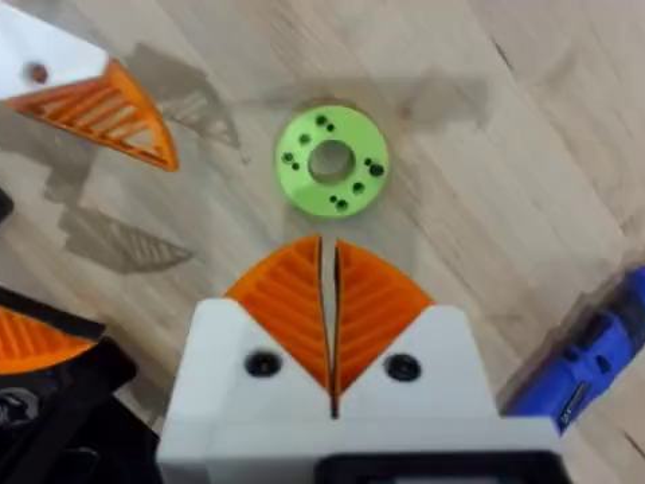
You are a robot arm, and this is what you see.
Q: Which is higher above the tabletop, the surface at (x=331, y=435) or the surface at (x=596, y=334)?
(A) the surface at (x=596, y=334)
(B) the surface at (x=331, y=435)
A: (B)
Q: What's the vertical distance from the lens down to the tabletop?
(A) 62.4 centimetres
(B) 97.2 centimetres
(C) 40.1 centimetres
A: (C)
